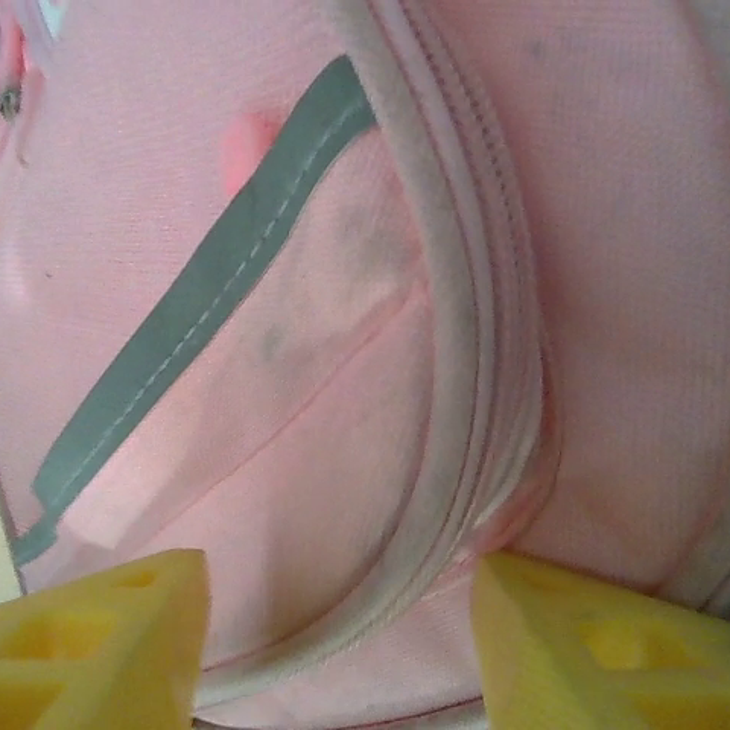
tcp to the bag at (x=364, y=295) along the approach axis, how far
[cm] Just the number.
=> 1.7
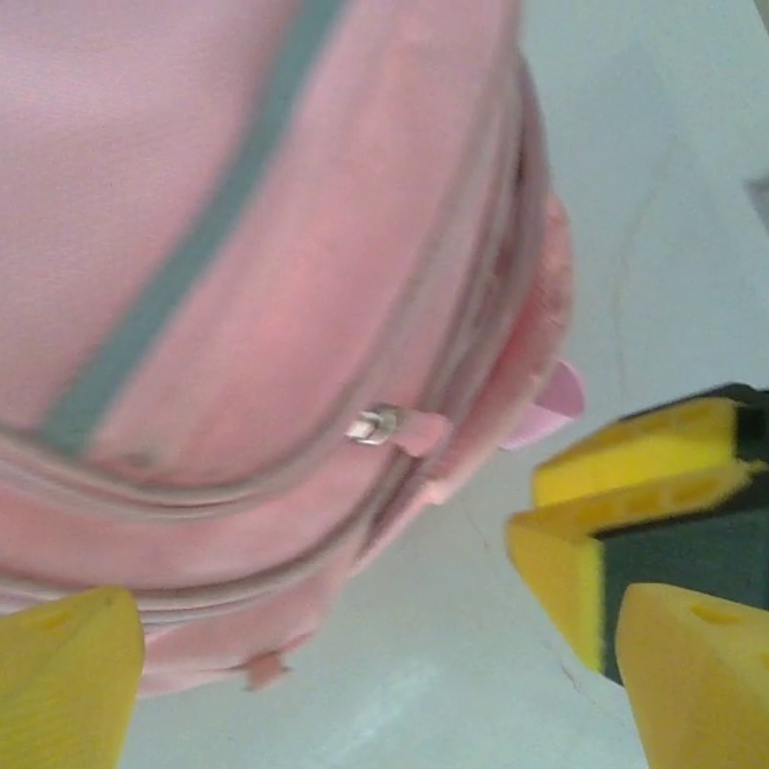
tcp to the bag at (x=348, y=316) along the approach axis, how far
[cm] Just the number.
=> 8.2
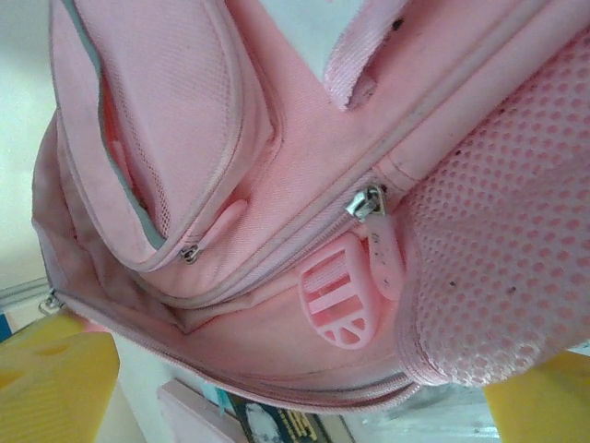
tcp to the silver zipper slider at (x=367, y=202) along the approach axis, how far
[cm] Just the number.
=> 3.5
